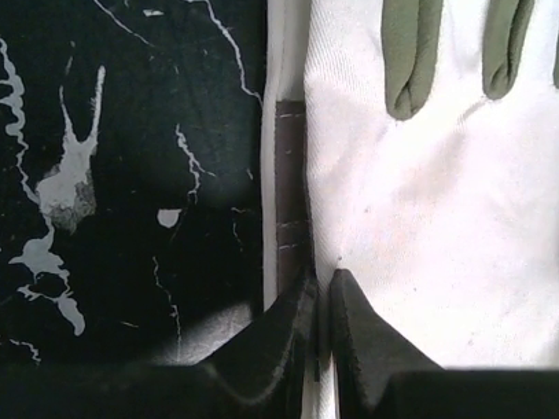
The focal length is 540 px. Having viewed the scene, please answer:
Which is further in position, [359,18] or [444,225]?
[444,225]

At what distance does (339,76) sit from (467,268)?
0.077 m

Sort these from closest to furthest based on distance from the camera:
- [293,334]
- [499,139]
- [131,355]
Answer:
[293,334], [131,355], [499,139]

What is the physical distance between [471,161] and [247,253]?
0.246ft

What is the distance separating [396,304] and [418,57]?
7.3 cm

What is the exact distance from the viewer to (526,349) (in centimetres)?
18.6

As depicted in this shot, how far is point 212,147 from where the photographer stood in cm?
14.3

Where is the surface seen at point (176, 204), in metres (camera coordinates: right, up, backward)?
(-0.026, 0.001, -0.142)

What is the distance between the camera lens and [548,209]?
18.0cm

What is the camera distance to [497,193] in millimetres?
170

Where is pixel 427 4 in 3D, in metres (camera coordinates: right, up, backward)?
(0.041, 0.056, -0.145)

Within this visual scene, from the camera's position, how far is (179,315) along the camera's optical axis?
0.485 ft

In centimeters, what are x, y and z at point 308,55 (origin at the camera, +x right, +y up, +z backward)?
(0.7, 3.8, -13.4)

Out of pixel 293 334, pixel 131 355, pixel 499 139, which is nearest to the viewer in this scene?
pixel 293 334

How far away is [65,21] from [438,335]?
13.7 cm

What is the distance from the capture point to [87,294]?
137 millimetres

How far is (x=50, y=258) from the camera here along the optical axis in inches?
5.18

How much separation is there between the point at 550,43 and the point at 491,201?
5.5 centimetres

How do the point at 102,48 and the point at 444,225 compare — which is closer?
the point at 102,48

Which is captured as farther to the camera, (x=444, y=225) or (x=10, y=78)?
(x=444, y=225)

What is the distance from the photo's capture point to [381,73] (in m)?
0.145

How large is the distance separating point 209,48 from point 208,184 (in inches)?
1.36

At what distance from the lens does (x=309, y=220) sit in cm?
14.3
